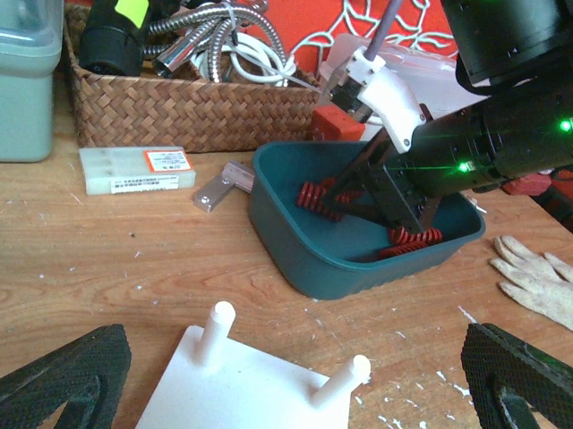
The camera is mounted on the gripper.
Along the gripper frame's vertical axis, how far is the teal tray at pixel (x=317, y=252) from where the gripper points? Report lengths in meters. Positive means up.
-0.062
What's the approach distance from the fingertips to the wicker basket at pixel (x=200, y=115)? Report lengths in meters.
0.295
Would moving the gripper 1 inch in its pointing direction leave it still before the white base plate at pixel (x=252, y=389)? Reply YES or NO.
YES
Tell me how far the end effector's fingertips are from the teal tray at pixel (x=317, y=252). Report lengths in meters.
0.164
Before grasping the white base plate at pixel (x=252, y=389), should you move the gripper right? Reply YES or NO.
NO
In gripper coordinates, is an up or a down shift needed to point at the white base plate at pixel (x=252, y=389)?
down
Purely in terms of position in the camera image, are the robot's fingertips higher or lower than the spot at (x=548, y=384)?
higher
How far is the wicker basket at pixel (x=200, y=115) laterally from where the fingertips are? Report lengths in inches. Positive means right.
-3.9
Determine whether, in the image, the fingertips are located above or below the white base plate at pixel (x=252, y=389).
above
